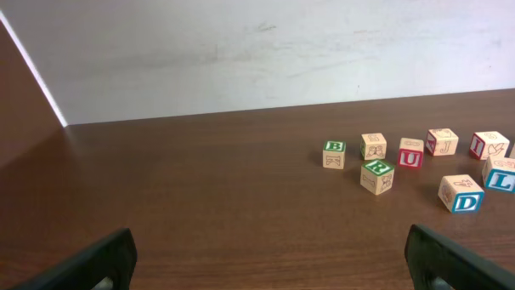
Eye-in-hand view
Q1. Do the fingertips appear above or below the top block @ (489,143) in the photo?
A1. In the photo, the fingertips are below the top block @ (489,143).

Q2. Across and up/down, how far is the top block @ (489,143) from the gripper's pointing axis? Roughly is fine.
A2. Move the gripper 296 mm right and 91 mm down.

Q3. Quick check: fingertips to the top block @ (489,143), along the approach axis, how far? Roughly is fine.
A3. 264 mm ahead.

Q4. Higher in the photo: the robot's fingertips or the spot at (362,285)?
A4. The robot's fingertips are higher in the photo.

